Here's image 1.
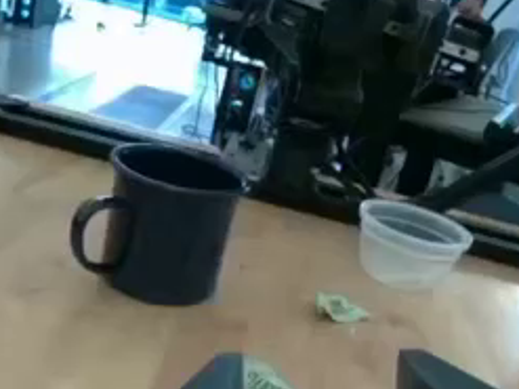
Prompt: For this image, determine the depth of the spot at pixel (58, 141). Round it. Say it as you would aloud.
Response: Seventy-seven centimetres.

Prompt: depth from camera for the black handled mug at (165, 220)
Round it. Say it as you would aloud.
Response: Forty-seven centimetres.

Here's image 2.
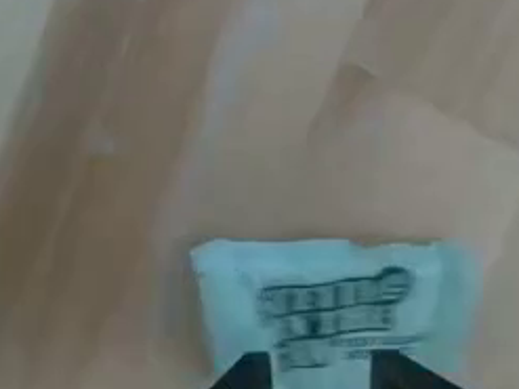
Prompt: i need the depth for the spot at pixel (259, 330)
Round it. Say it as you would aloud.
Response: Thirteen centimetres.

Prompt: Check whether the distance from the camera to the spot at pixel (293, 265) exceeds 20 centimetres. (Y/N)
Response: N.

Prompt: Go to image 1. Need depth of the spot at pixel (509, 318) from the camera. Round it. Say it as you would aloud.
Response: Sixty-two centimetres.

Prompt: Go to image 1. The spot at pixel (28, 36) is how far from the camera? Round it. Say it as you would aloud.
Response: Four hundred eighty-eight centimetres.

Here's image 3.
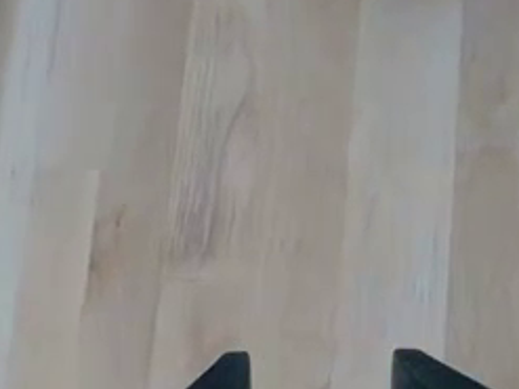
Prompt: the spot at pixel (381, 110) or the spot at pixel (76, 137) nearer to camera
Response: The spot at pixel (381, 110).

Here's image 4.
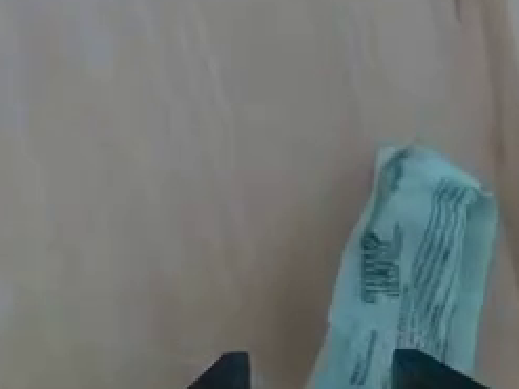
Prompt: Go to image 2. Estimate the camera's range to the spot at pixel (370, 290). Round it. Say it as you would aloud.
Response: Thirteen centimetres.

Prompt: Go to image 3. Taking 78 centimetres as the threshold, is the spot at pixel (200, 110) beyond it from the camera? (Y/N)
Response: N.

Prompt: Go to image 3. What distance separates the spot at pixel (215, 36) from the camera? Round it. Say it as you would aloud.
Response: Thirty-six centimetres.

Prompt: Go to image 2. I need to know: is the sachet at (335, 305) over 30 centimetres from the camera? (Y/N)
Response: N.

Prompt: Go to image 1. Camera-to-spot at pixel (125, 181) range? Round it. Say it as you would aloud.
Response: Forty-seven centimetres.

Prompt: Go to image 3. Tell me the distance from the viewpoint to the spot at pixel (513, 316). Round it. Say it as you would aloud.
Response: Twenty-six centimetres.

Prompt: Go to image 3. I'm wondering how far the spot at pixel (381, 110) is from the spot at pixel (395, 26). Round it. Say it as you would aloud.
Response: Four centimetres.

